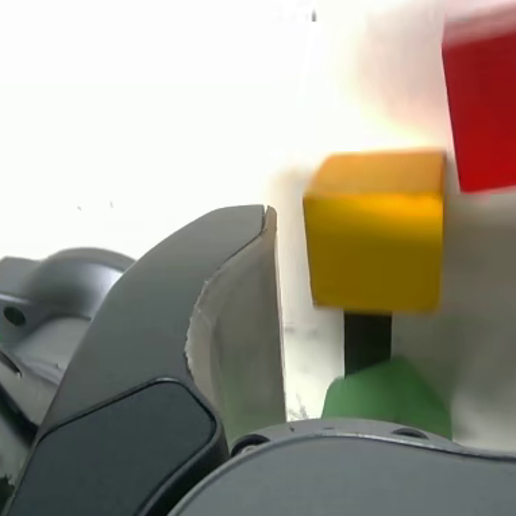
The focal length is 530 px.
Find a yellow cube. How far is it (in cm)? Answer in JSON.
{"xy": [374, 205], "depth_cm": 15.0}
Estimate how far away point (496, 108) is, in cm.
12.9
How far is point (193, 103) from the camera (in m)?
0.194
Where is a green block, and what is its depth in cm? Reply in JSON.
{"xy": [384, 393], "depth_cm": 21.1}
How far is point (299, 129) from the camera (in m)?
0.188
